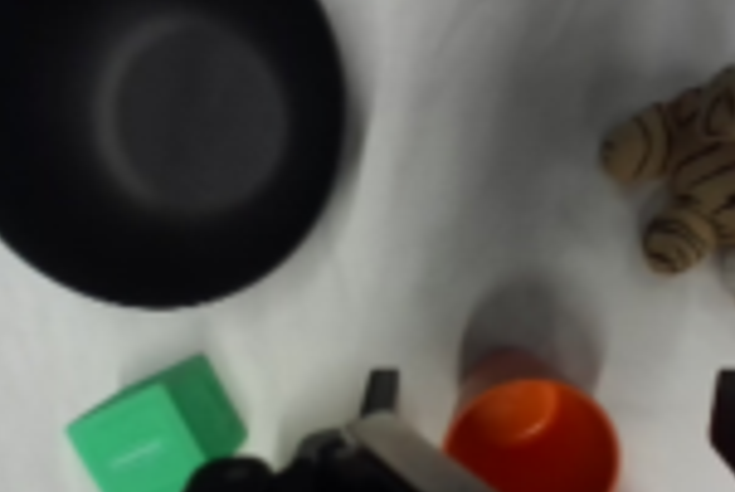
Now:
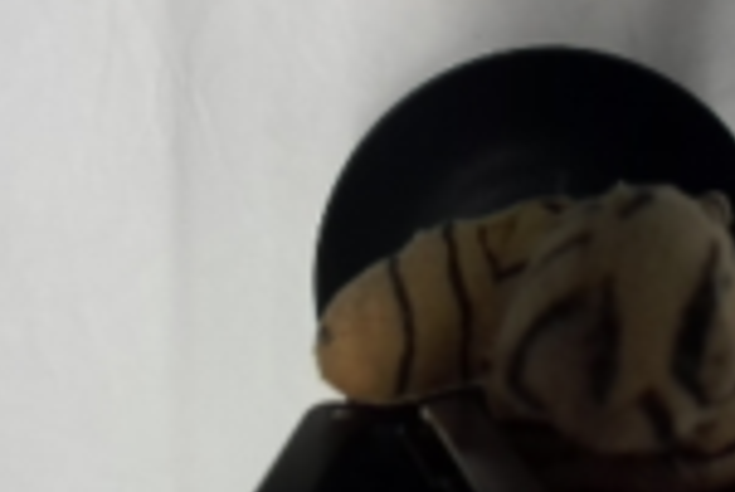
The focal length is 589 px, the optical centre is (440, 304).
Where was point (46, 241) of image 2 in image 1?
out of view
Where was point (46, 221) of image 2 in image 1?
out of view
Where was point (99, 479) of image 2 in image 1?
out of view
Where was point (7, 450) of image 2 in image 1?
out of view
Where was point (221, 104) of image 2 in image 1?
out of view
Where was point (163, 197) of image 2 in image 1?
out of view
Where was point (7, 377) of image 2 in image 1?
out of view
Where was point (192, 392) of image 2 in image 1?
out of view
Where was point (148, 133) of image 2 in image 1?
out of view
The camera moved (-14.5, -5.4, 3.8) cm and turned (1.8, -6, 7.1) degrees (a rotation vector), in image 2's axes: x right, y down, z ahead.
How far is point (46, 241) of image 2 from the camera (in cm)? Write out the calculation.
In image 1: out of view, so can't triangulate
Depth ≈ 30.2 cm
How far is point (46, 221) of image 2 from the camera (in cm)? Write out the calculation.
In image 1: out of view, so can't triangulate
Depth ≈ 30.0 cm
